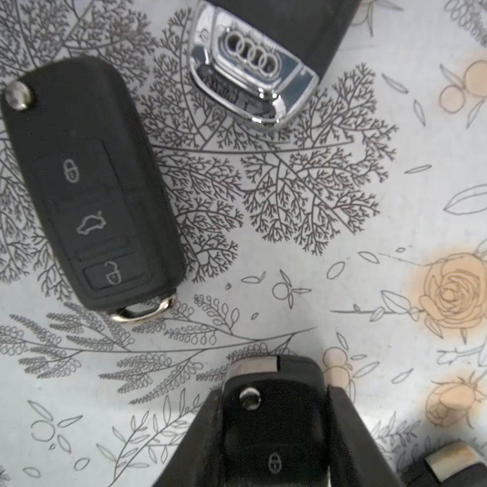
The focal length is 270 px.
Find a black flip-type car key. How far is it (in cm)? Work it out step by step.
Pixel: (263, 46)
Edge pixels: (188, 65), (328, 65)
Size in the image = 328 - 188 = 140 px
Actual size ~ 3.9 cm
Distance = focal length * actual size / size in the image = 270 * 3.9 / 140 = 7.5 cm
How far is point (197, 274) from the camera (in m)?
0.093
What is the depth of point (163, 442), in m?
0.100
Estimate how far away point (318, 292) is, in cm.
9.5
